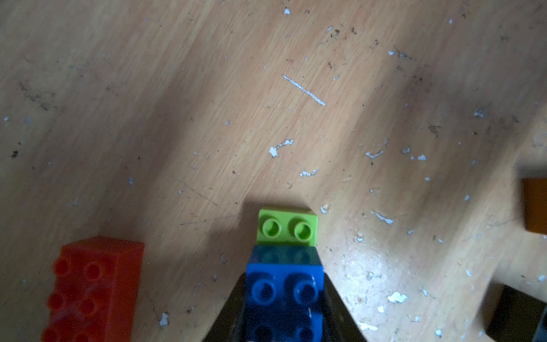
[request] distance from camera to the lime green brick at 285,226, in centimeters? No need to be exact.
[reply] About 10 cm from the camera.
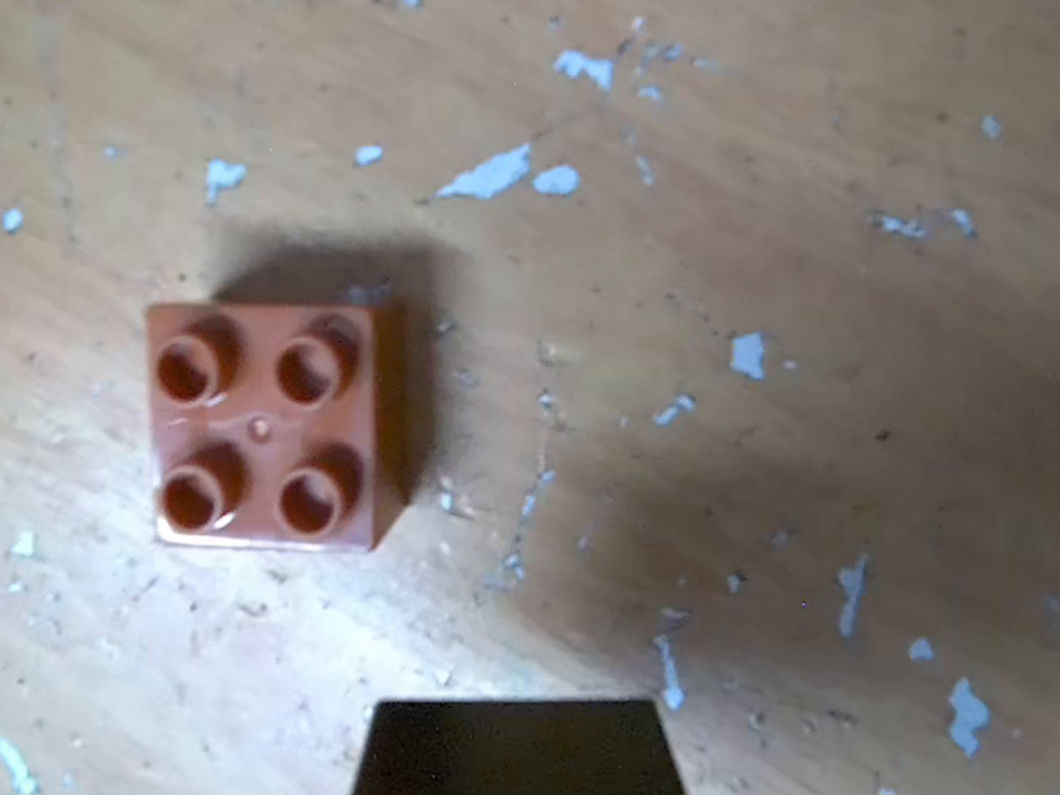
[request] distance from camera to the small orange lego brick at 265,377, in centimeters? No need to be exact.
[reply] About 11 cm from the camera.
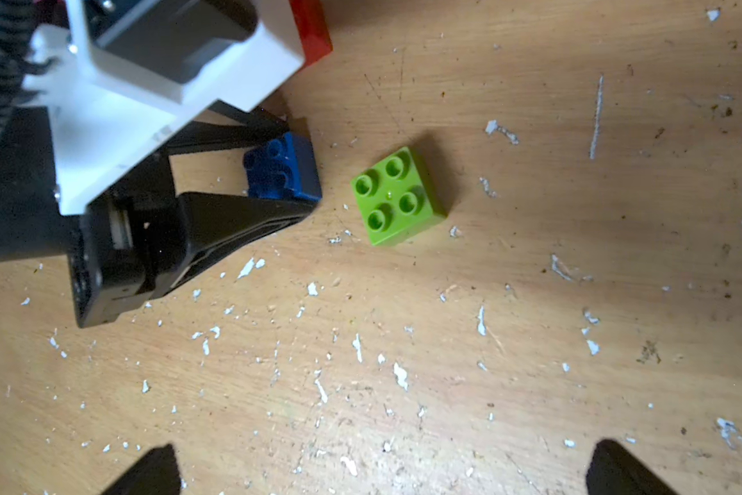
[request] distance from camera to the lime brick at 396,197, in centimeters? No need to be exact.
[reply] About 19 cm from the camera.
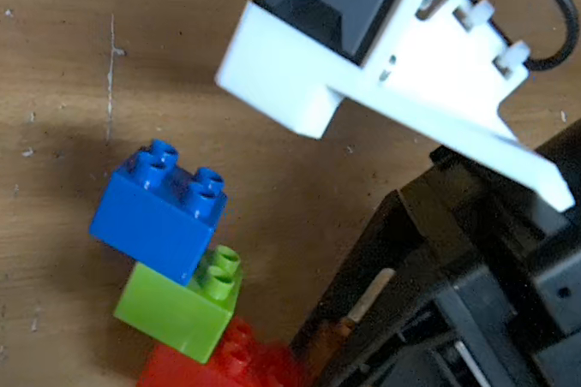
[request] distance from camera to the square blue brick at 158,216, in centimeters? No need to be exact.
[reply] About 15 cm from the camera.
